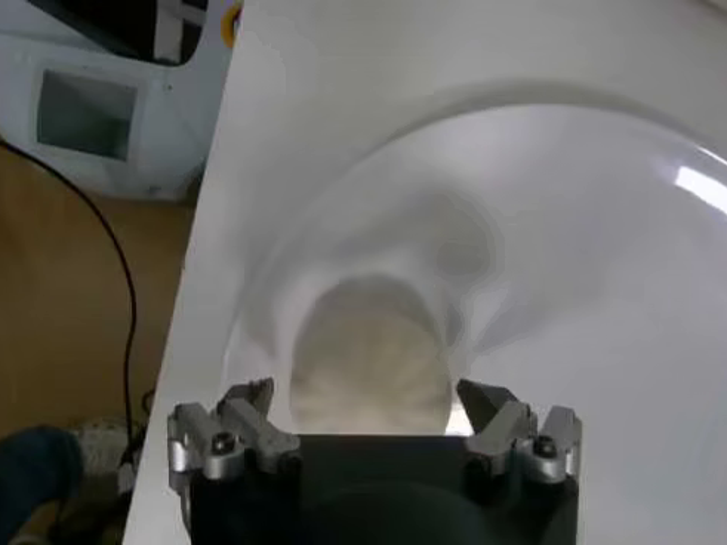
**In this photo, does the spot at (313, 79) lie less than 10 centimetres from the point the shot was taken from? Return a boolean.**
false

